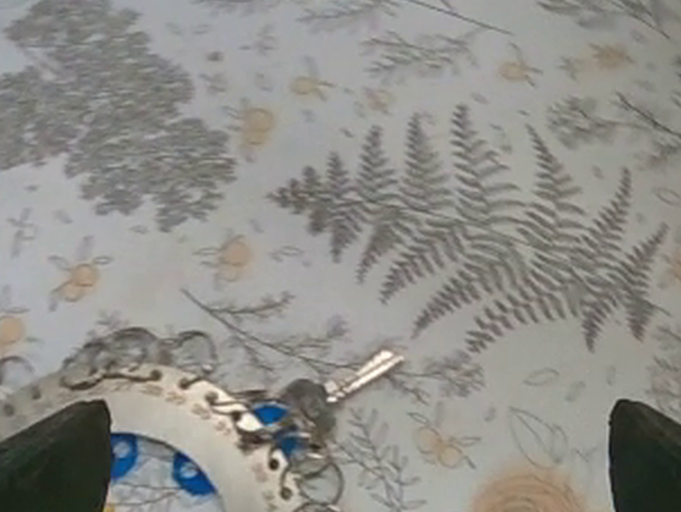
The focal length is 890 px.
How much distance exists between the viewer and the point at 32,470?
114 mm

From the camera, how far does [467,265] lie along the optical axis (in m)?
0.349

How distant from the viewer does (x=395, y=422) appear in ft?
1.076

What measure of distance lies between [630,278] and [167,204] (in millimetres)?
187

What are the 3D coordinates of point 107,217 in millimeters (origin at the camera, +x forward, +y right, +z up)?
(364, -95, 15)

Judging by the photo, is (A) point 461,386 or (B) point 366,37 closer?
(A) point 461,386

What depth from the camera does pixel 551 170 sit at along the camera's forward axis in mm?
361

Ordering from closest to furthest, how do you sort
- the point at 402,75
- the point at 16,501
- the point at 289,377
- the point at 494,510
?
the point at 16,501
the point at 494,510
the point at 289,377
the point at 402,75

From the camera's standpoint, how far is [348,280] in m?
0.349

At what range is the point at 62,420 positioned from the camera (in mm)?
131

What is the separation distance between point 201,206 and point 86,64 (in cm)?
8.6

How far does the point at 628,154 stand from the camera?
0.361m

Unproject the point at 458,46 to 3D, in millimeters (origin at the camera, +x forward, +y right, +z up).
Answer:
(384, 51, 89)

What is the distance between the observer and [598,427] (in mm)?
323

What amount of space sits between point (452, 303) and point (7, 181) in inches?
7.48

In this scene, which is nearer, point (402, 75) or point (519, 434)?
point (519, 434)

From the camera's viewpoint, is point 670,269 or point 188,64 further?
point 188,64

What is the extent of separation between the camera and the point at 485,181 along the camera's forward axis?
1.183 ft

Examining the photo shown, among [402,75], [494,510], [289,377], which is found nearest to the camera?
[494,510]

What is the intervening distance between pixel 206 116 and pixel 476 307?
0.457 ft

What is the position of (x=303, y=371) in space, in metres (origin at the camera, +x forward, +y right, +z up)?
(0.337, -0.014, -0.044)

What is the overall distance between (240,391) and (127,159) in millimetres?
111

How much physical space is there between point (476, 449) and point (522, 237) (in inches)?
3.40
